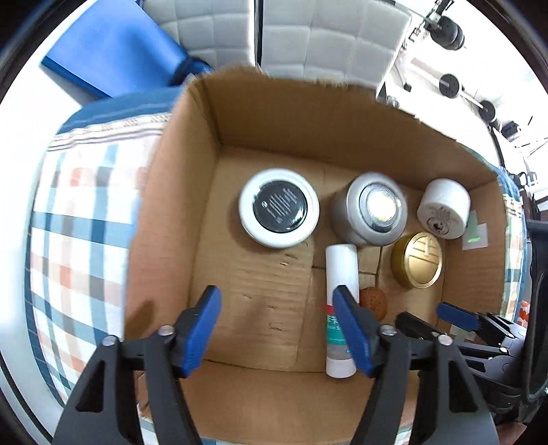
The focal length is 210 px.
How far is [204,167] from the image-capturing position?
0.173 metres

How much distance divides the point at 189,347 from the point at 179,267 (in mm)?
98

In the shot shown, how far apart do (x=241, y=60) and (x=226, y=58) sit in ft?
0.163

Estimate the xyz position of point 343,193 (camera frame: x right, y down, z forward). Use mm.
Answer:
(58, -31, 177)

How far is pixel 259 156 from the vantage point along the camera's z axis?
0.675 ft

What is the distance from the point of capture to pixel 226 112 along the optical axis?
15.1 centimetres

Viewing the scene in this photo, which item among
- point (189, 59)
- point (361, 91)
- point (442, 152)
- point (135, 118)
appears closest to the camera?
point (361, 91)

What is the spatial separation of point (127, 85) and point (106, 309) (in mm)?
526

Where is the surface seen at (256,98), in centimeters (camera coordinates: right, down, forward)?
(-1.6, -9.7, 13.4)

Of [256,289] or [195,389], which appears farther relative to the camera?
[256,289]

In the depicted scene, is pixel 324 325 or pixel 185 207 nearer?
pixel 185 207

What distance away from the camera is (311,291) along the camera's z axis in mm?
193

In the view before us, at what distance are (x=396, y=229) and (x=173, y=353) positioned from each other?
182mm

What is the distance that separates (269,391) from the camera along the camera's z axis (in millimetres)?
143

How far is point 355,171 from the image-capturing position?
21.2 cm

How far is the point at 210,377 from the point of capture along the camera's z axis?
148 millimetres

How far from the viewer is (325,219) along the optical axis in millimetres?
203

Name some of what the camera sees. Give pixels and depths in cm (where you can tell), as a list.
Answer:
- checked cloth (79,240)
- black lid (278,217): 17.6 cm
- gold lid (418,265): 18.0 cm
- silver tin (372,209): 16.1 cm
- brown nut (373,299): 17.9 cm
- cardboard box (191,191): 15.8 cm
